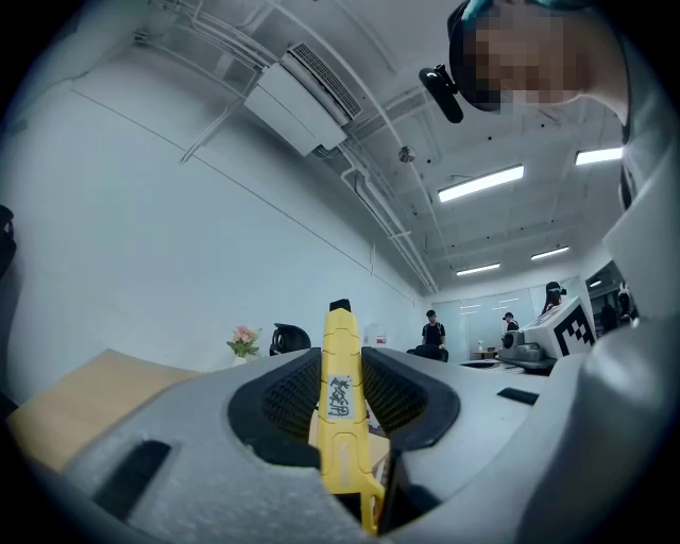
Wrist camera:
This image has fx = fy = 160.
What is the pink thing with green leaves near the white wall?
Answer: A bunch of flowers
How far is the surface at [368, 177] from me, looking through this camera? Measure in metres.
Answer: 1.71 m
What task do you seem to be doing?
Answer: I seem to be holding up a yellow utility knife in my gripper.
What's the camera depth reading for the knife at [342, 404]? Measure in metres.
Answer: 0.08 m
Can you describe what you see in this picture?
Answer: A gripper with black jaws holds a yellow tool upright in a white room with ceiling lights, flowers by the wall, a person wearing head-mounted gear close by and other people in the background.
Tell me how far into the scene the surface at [326, 248] sits, measured from the camera. Measure in metres.
Answer: 1.84 m
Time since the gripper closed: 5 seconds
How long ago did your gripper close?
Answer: My gripper closed 5 seconds ago.
